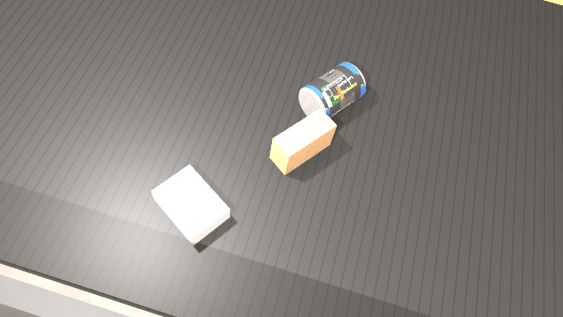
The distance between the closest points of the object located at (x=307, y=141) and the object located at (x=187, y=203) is 12 centimeters.
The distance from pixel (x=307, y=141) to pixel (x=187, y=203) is 22 centimeters.
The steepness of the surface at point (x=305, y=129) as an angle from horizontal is 0 deg.
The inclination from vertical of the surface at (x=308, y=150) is 1 deg.
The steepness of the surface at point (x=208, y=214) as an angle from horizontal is 0 deg.
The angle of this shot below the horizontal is 61 deg.
